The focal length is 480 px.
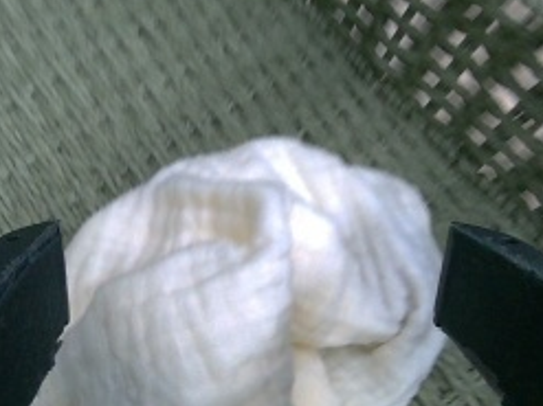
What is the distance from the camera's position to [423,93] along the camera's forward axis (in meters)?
0.177

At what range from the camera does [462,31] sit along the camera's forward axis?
5.81 inches

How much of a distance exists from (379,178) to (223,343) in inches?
3.05

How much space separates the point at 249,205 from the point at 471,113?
8.4 cm

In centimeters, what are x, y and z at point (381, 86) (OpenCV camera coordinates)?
(4.1, -4.5, 19.2)

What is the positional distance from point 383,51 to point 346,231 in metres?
0.074

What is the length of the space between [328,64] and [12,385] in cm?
16.3

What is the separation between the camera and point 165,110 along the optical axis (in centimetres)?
18.2

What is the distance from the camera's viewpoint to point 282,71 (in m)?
0.192

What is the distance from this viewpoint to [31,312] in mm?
76

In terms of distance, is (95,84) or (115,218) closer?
(115,218)

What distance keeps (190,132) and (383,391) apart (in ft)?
0.362

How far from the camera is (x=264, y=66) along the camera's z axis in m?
0.192

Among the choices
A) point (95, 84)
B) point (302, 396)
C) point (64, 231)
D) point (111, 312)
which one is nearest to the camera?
point (111, 312)

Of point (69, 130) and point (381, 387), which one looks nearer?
point (381, 387)

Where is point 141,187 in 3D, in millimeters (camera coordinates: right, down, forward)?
(-42, -5, 152)

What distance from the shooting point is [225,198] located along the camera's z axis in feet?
0.439

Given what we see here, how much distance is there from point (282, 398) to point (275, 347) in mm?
12

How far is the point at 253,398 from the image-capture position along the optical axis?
4.61 inches

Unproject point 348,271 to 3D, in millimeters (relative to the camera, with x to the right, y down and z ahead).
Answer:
(22, 20, 140)

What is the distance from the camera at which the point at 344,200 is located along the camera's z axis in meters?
0.152

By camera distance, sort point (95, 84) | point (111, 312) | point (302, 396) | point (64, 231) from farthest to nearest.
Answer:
point (95, 84) > point (64, 231) > point (302, 396) > point (111, 312)
